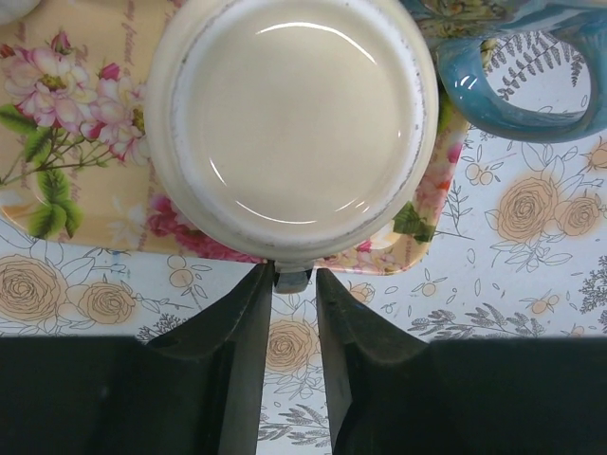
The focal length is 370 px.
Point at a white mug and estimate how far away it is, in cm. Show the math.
Pixel: (291, 109)
Edge pixels: (150, 146), (432, 146)
Apparent size = 432 − 150 = 282 px
Actual size ≈ 7.9 cm
Depth = focal length × actual size ÷ apparent size = 370 × 7.9 ÷ 282 = 10.4 cm
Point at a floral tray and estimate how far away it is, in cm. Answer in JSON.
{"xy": [79, 182], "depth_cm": 17.7}
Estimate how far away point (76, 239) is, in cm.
17.2
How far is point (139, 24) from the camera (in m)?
0.16
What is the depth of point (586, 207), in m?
0.23
